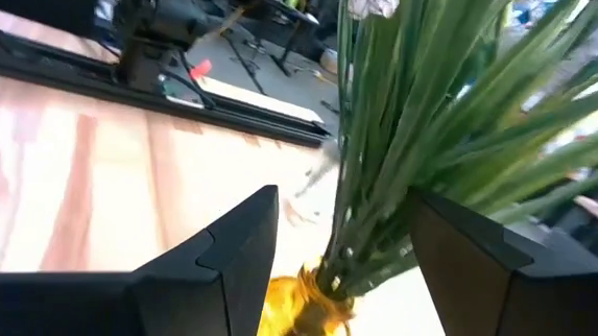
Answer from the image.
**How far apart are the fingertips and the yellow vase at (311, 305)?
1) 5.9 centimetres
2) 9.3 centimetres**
1)

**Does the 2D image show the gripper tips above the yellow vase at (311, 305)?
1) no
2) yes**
2)

